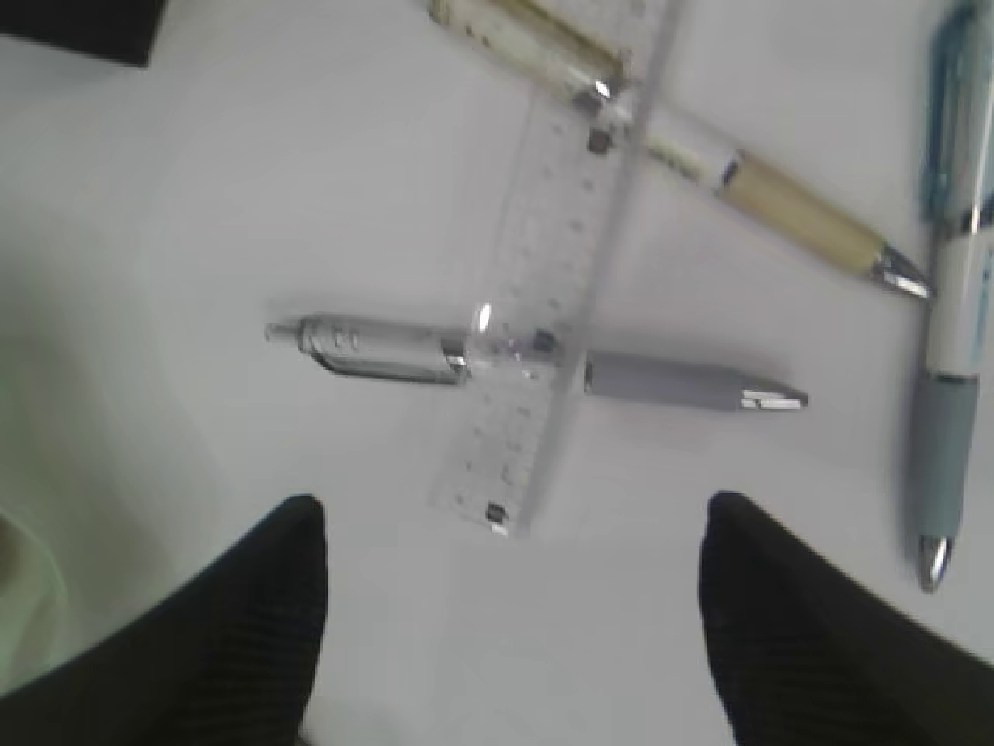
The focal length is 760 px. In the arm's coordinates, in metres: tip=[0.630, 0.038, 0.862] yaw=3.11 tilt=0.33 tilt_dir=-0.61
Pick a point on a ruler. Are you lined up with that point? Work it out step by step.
Ruler: at (550, 264)
Going straight down, the gripper lands at: (602, 400)
Gap right in the picture ≈ -0.015 m
Gap up in the picture ≈ 0.037 m
Picture right, in the arm's axes = (cos(yaw), sin(yaw)) = (cos(3.11), sin(3.11)) = (-1.000, 0.032)
Picture up, in the arm's axes = (-sin(yaw), cos(yaw)) = (-0.032, -1.000)
Move = gap right · picture right + gap up · picture up = -0.015 · (-1.000, 0.032) + 0.037 · (-0.032, -1.000) = (0.014, -0.037) m
New position = tip + move = (0.630, 0.038) + (0.014, -0.037) = (0.644, 0.001) m
Length of the move = √(0.014² + (-0.037)²) = 0.040 m
Lined up (within 0.02 m)? 0.040 ≥ 0.02, so no
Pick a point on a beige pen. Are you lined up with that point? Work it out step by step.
Beige pen: at (786, 210)
Going straight down, the gripper lands at: (602, 400)
Gap right in the picture ≈ 0.043 m
Gap up in the picture ≈ 0.051 m
Picture right, in the arm's axes = (cos(yaw), sin(yaw)) = (cos(3.11), sin(3.11)) = (-1.000, 0.032)
Picture up, in the arm's axes = (-sin(yaw), cos(yaw)) = (-0.032, -1.000)
Move = gap right · picture right + gap up · picture up = 0.043 · (-1.000, 0.032) + 0.051 · (-0.032, -1.000) = (-0.045, -0.050) m
New position = tip + move = (0.630, 0.038) + (-0.045, -0.050) = (0.585, -0.012) m
Length of the move = √((-0.045)² + (-0.050)²) = 0.067 m
Lined up (within 0.02 m)? 0.067 ≥ 0.02, so no
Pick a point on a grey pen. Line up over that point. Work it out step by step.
Grey pen: at (668, 379)
Going straight down, the gripper lands at: (602, 400)
Gap right in the picture ≈ 0.018 m
Gap up in the picture ≈ 0.009 m
Picture right, in the arm's axes = (cos(yaw), sin(yaw)) = (cos(3.11), sin(3.11)) = (-1.000, 0.032)
Picture up, in the arm's axes = (-sin(yaw), cos(yaw)) = (-0.032, -1.000)
Move = gap right · picture right + gap up · picture up = 0.018 · (-1.000, 0.032) + 0.009 · (-0.032, -1.000) = (-0.018, -0.008) m
New position = tip + move = (0.630, 0.038) + (-0.018, -0.008) = (0.612, 0.030) m
Length of the move = √((-0.018)² + (-0.008)²) = 0.01970 m
Lined up before moving (within 0.02 m)? 0.01970 < 0.02, so yes
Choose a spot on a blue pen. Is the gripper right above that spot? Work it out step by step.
Blue pen: at (951, 356)
Going straight down, the gripper lands at: (602, 400)
Gap right in the picture ≈ 0.081 m
Gap up in the picture ≈ 0.019 m
Picture right, in the arm's axes = (cos(yaw), sin(yaw)) = (cos(3.11), sin(3.11)) = (-1.000, 0.032)
Picture up, in the arm's axes = (-sin(yaw), cos(yaw)) = (-0.032, -1.000)
Move = gap right · picture right + gap up · picture up = 0.081 · (-1.000, 0.032) + 0.019 · (-0.032, -1.000) = (-0.082, -0.016) m
New position = tip + move = (0.630, 0.038) + (-0.082, -0.016) = (0.548, 0.022) m
Length of the move = √((-0.082)² + (-0.016)²) = 0.084 m
Lined up (within 0.02 m)? 0.084 ≥ 0.02, so no
